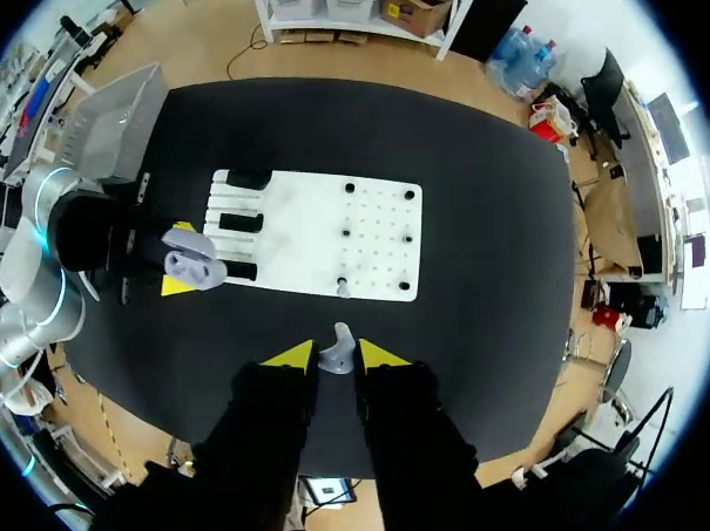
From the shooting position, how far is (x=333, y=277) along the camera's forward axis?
1.017ft

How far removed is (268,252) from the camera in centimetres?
30.4

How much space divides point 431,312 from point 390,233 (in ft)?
0.39

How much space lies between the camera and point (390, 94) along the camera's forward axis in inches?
12.87

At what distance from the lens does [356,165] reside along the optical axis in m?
0.32

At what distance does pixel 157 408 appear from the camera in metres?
0.29

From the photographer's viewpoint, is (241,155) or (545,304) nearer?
(241,155)

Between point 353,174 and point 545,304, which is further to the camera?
point 545,304

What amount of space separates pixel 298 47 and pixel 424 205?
1556mm

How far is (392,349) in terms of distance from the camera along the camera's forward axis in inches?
12.55

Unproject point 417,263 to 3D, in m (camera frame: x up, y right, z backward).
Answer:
(0.003, 0.081, -0.318)

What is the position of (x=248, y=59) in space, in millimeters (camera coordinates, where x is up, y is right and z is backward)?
(1305, -665, -1051)

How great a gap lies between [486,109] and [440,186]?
4.535 feet

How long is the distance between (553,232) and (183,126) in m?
0.69

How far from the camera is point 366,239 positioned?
314 mm

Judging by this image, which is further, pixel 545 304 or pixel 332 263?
pixel 545 304

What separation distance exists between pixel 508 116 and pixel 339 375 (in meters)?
1.74

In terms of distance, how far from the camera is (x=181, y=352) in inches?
11.62

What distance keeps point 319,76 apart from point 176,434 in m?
1.60

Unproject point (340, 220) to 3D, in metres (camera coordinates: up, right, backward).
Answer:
(0.057, -0.018, -0.312)

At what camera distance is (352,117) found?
322 millimetres
